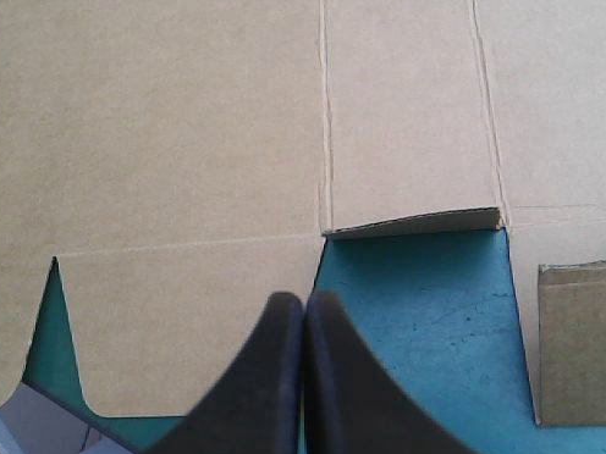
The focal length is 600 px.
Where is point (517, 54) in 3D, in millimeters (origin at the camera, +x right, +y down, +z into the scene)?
(133, -107, 371)

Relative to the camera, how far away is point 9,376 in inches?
14.97

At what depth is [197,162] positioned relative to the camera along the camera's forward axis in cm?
39.5

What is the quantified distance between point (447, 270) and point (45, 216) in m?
0.265

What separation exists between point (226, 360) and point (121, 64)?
22.8 cm

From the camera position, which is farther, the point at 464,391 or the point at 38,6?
the point at 38,6

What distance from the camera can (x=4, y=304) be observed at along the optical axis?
0.396 m

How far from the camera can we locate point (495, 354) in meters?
0.327

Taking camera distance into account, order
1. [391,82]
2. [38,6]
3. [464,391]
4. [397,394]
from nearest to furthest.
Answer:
[397,394], [464,391], [391,82], [38,6]

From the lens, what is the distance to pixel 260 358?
9.3cm

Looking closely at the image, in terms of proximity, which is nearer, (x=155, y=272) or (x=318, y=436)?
(x=318, y=436)

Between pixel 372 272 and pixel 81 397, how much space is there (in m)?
0.188

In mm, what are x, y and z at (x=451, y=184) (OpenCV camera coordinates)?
(87, -25, 357)

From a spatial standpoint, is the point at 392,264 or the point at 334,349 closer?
the point at 334,349

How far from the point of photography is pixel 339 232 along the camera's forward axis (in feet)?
1.116

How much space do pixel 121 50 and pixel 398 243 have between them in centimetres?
24.9

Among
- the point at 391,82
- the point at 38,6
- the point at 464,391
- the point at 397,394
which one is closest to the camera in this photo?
the point at 397,394

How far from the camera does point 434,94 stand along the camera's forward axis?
1.229 feet

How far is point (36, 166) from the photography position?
422mm

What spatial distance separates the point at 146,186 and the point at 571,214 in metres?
0.260

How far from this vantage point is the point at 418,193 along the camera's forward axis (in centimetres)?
35.9

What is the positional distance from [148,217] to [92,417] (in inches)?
4.83

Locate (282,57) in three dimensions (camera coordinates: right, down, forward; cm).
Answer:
(-1.4, -11.6, 40.4)
